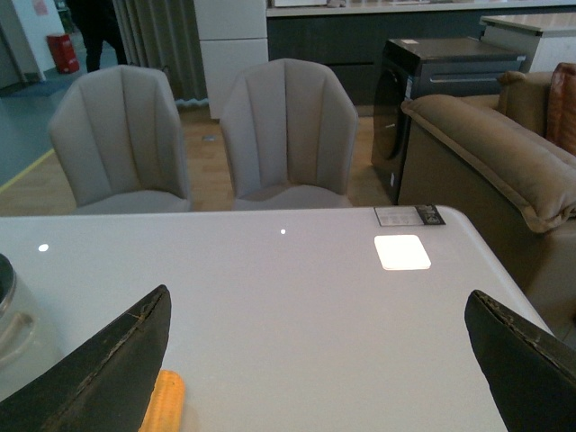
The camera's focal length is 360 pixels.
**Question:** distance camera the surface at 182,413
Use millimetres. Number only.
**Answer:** 408

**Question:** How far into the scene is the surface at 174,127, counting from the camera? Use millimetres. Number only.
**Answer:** 1173

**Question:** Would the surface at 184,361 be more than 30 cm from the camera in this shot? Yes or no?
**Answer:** Yes.

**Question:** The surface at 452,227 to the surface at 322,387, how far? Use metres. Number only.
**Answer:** 0.473

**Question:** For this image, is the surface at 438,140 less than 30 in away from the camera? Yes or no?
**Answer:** No.

